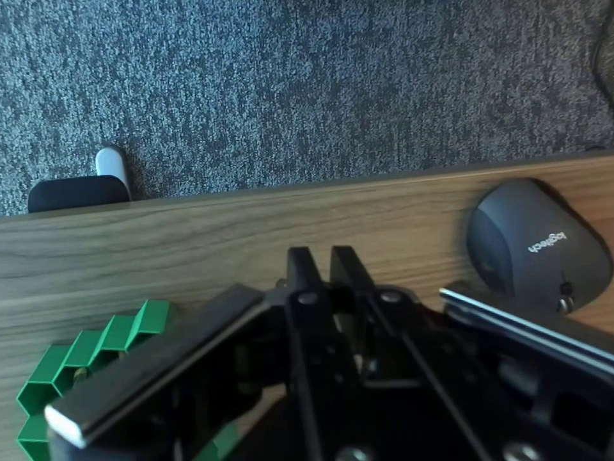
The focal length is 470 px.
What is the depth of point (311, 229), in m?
0.30
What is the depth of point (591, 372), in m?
0.10
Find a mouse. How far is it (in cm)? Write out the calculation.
Location: (537, 246)
Opposite edges: (483, 197), (586, 304)
Span in the image = sqrt((586 - 483)^2 + (304 - 197)^2) = 149 px
Physical span ≈ 9.0 cm
Depth = focal length * physical span / span in the image = 470 * 9.0 / 149 = 28.4 cm
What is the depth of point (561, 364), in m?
0.10
